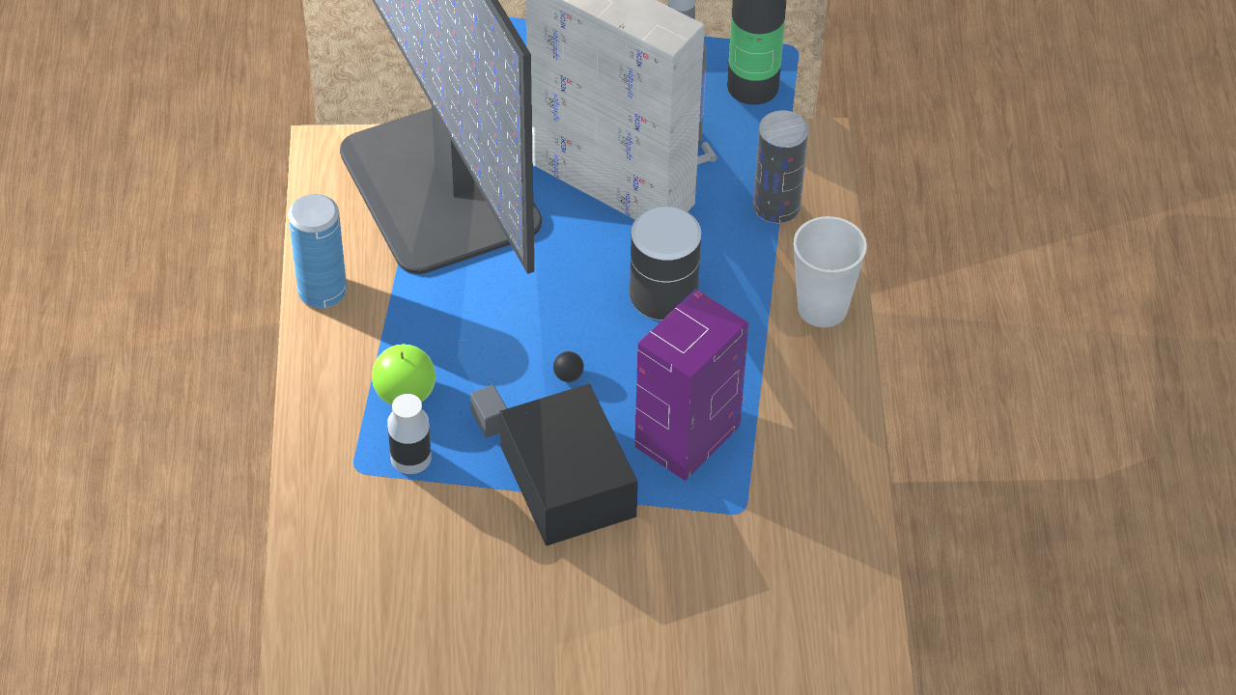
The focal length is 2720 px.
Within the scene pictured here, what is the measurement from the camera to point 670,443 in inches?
109.02

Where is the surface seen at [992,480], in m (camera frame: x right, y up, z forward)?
(0.517, -0.184, 3.757)

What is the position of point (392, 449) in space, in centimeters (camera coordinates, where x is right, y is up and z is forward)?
(-23.1, -10.4, 278.0)

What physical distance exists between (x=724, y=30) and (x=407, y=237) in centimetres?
67.1

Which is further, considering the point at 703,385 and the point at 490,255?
the point at 490,255

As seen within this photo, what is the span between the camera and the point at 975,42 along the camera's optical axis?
427.8 cm

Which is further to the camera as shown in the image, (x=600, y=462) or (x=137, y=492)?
(x=137, y=492)

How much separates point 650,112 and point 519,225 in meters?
0.215

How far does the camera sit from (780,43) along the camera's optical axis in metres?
3.072

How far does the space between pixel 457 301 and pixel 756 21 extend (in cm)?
46.0

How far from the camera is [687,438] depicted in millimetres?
2741

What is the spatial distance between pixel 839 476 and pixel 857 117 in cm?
146.1

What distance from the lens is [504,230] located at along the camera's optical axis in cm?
281.9

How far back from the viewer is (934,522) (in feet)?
12.179

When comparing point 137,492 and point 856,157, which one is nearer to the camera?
point 137,492

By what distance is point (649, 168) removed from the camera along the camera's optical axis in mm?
2935

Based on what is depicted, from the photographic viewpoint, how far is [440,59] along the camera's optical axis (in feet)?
9.283
